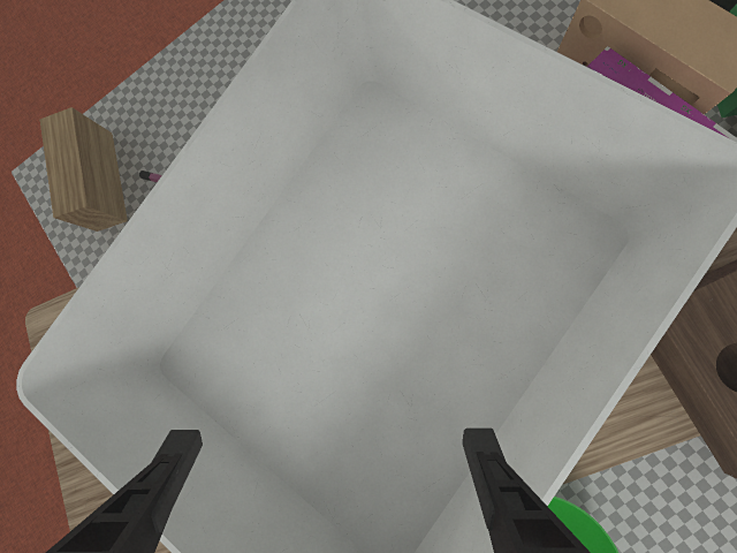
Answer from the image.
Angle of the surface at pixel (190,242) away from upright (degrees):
0°
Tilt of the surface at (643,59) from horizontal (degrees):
90°
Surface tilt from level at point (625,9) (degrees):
0°
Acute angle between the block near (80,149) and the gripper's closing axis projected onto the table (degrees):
74°
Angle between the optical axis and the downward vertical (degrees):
12°
